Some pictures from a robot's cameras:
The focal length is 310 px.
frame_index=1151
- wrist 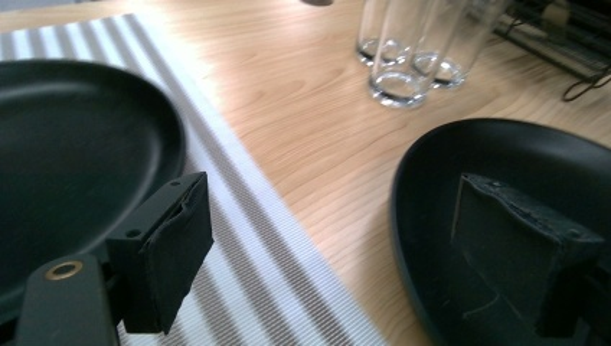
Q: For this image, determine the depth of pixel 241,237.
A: Relative to the camera, pixel 241,237 sits at a depth of 187 millimetres.
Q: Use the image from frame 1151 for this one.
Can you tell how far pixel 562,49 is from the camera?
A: The photo places pixel 562,49 at a depth of 340 millimetres.
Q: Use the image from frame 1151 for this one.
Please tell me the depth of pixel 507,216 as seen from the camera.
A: From the lens, pixel 507,216 is about 70 millimetres away.
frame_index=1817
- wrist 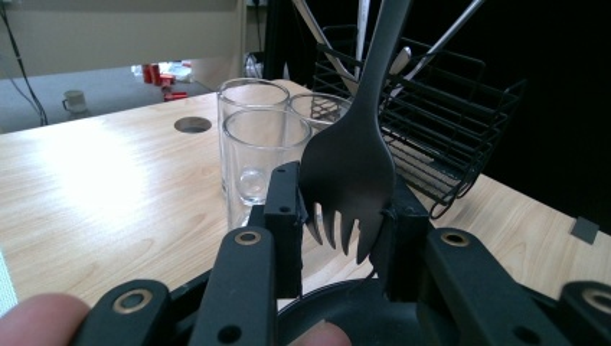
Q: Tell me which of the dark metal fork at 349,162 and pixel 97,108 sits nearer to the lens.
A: Of the dark metal fork at 349,162 and pixel 97,108, the one in front from the camera's view is the dark metal fork at 349,162.
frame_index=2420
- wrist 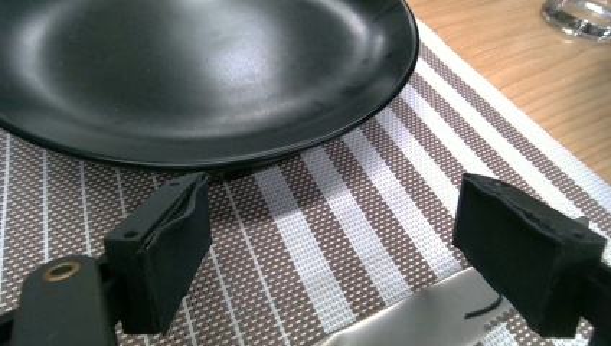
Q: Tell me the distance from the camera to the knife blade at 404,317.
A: Along the camera's viewing axis, the knife blade at 404,317 is 103 millimetres out.
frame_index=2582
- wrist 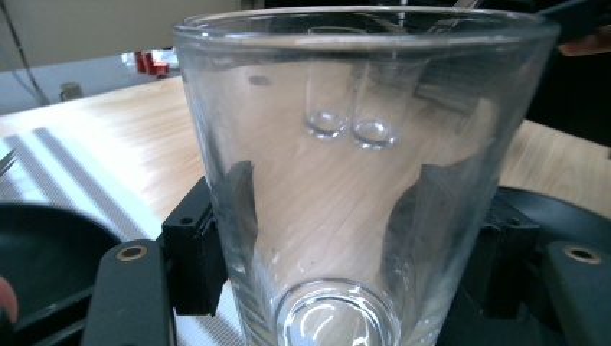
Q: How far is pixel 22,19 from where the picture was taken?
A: From the viewpoint of this photo, pixel 22,19 is 1106 millimetres away.
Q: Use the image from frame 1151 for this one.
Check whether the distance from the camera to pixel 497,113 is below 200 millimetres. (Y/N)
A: N
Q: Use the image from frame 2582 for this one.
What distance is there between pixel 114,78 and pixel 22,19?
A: Going straight from pixel 114,78 to pixel 22,19 covers 880 millimetres.
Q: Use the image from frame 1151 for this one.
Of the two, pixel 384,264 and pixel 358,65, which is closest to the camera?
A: Between pixel 384,264 and pixel 358,65, the lens is nearest to pixel 384,264.
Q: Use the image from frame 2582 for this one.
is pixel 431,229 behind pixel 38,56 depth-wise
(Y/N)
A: N
